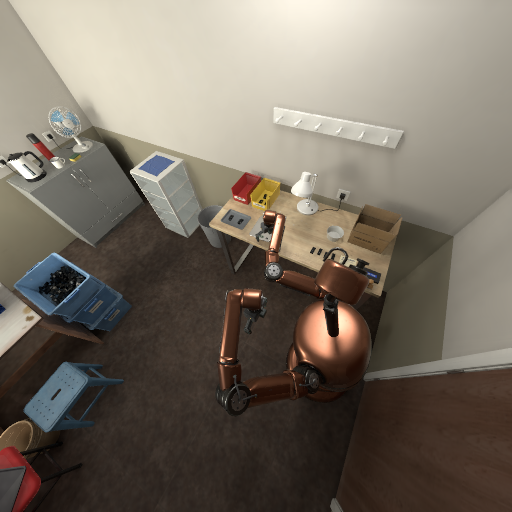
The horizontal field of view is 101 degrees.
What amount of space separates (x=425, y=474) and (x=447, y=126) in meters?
1.51

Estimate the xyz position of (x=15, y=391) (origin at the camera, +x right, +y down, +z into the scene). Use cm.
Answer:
(-217.4, 122.5, 190.5)

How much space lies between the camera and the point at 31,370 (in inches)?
78.41

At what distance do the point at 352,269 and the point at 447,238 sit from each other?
127.7 centimetres

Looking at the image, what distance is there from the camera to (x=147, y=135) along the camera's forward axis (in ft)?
7.11

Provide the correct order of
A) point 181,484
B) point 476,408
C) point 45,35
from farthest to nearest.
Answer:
point 45,35, point 181,484, point 476,408

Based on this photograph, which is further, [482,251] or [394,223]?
[394,223]

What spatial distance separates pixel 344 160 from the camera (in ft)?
4.48

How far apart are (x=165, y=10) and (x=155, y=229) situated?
212.3 cm

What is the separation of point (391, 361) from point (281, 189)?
1547 mm

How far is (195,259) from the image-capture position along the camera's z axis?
255.4cm

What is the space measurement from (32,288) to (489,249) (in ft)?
10.37

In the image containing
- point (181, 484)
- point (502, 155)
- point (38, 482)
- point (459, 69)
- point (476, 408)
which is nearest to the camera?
point (476, 408)

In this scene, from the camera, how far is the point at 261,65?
1.19m

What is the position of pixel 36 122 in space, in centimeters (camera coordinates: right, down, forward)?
(-220.8, -134.3, 212.0)

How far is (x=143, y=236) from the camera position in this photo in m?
2.80

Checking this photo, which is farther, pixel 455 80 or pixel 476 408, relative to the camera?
pixel 455 80

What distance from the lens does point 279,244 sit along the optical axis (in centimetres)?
123.7

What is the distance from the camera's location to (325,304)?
79.9 cm

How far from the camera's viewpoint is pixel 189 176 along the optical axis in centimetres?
233.3

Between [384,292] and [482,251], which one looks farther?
[384,292]

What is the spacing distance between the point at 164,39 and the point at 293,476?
3.08 m

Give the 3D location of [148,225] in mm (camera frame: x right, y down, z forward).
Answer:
(-1480, -420, 2901)
